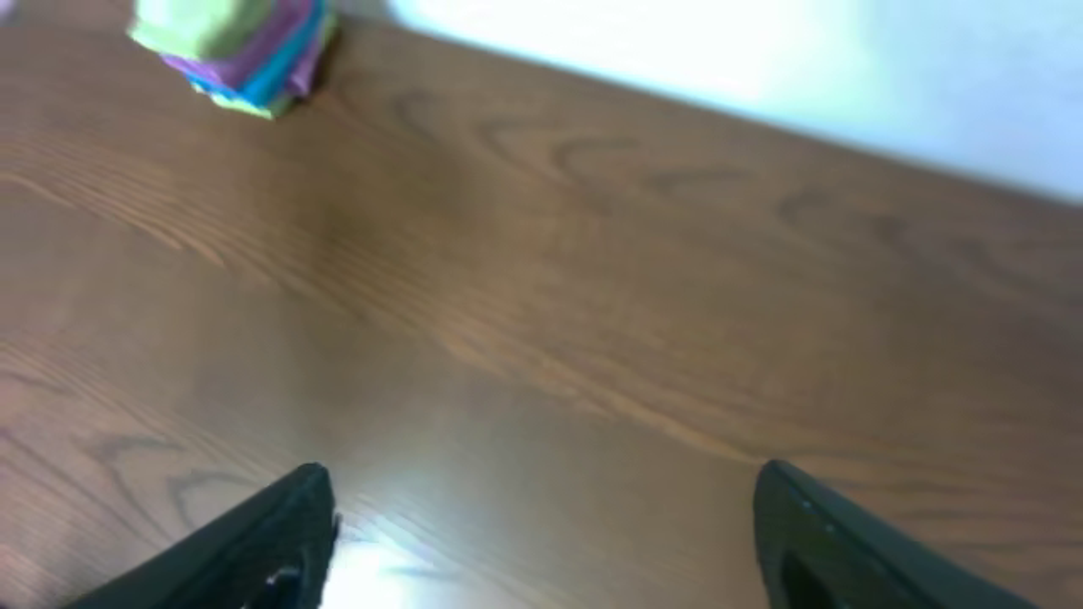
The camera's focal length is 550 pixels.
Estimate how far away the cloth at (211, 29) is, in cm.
53.3
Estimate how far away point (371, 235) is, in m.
0.592
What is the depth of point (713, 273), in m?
0.541
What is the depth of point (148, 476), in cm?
54.0
